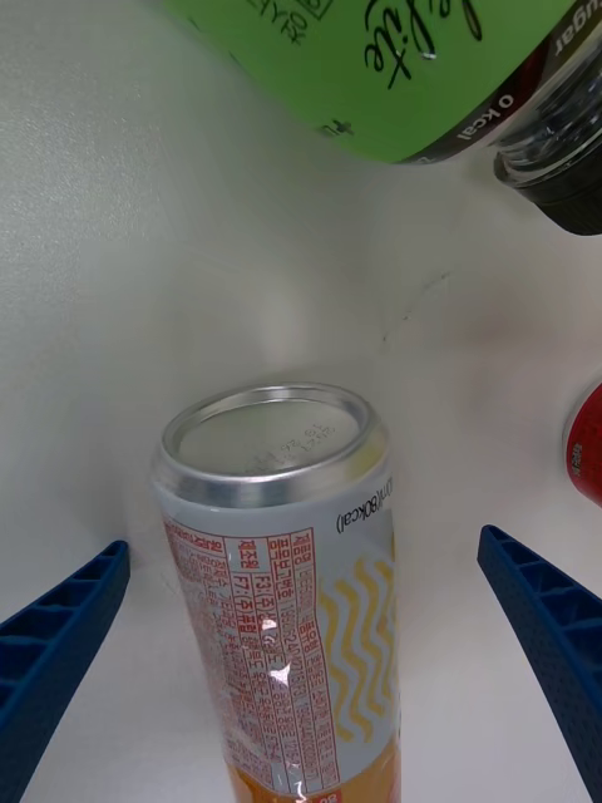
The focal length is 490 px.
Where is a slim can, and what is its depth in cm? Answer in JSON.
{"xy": [285, 590], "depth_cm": 9.3}
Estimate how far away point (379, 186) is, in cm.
12.1
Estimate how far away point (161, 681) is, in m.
0.161
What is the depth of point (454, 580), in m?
0.180
